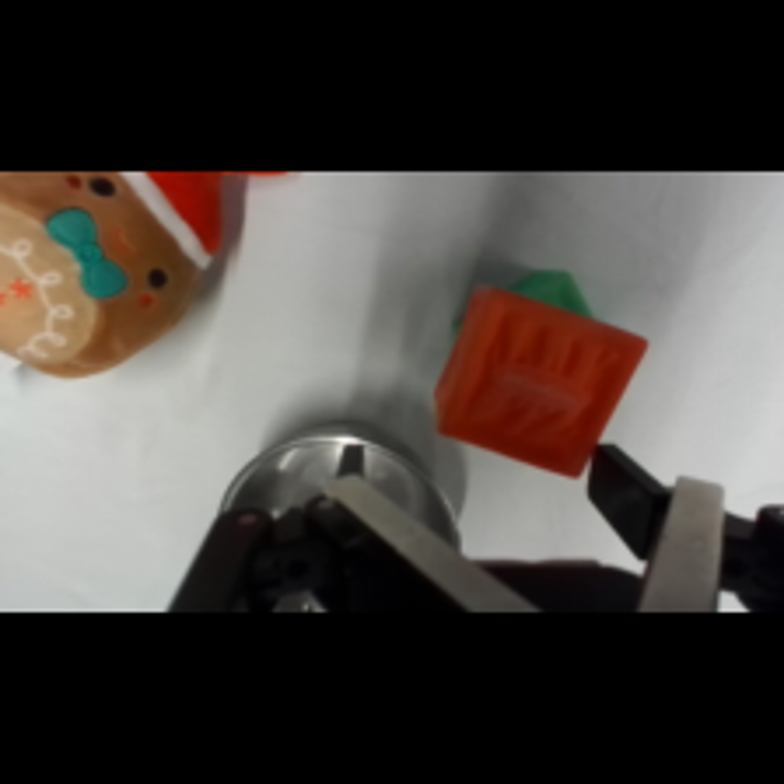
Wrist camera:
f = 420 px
depth reading for the red cube (cm): 15
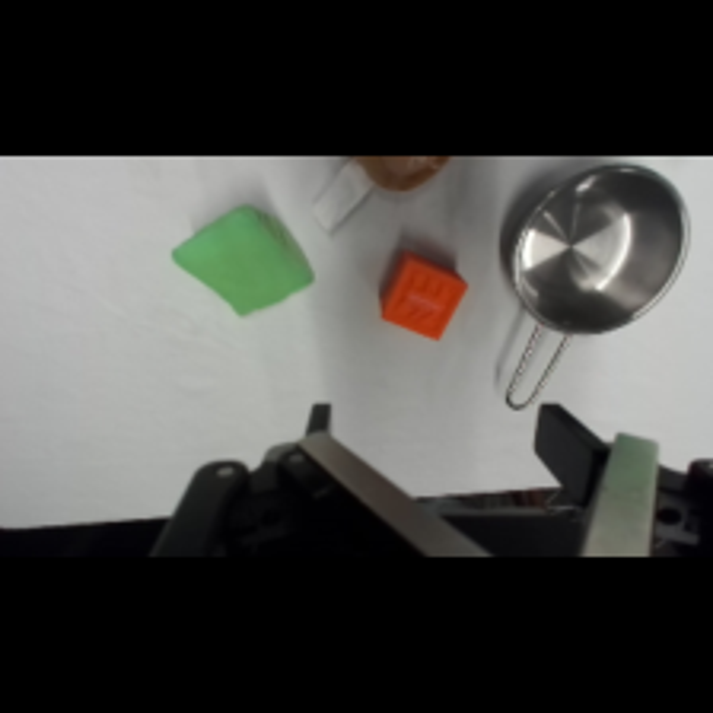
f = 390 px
depth reading for the pan (cm): 35
